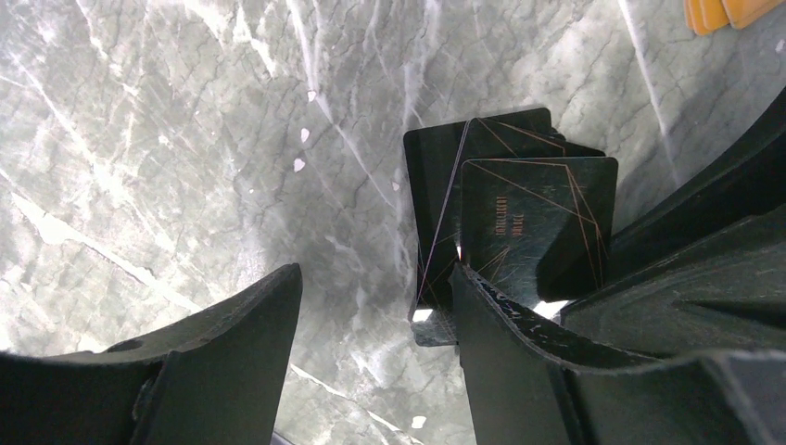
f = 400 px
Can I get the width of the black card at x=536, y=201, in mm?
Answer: About 56mm, judging by the image.
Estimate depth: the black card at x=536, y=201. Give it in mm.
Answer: Approximately 145mm.
